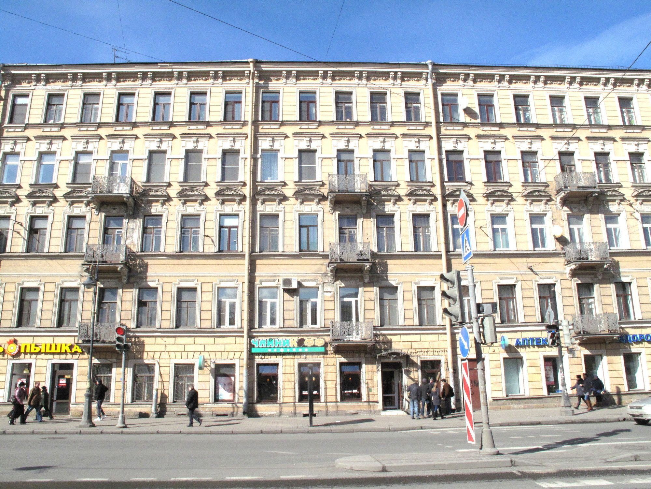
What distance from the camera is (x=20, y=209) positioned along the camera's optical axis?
25.0 m

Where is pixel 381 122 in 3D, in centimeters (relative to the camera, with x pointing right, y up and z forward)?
(312, 672, 2661)

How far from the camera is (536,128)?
89.1ft

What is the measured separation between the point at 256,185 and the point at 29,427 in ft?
47.8

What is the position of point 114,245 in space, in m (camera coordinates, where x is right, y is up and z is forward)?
(-10.53, -0.06, 24.03)

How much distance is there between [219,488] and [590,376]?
20037 millimetres

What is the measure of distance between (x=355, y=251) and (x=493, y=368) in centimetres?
900

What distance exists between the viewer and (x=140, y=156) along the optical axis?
84.3ft

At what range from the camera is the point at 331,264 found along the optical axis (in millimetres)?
23734

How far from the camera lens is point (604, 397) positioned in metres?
23.9

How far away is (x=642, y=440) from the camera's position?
42.7 feet

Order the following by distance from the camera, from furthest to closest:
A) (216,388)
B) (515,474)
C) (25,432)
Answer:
(216,388)
(25,432)
(515,474)

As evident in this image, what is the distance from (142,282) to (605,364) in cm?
2372

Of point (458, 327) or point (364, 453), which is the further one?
point (458, 327)

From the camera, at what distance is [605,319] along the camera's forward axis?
79.6 ft

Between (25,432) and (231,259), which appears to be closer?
(25,432)

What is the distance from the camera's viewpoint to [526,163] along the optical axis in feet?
88.2

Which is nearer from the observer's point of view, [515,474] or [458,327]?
[515,474]

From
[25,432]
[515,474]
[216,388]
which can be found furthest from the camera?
[216,388]

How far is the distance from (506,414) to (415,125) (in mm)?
15479

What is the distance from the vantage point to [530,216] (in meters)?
26.1

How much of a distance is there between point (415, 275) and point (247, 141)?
1143 cm

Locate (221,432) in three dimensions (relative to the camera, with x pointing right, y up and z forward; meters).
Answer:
(-3.91, -7.07, 18.12)
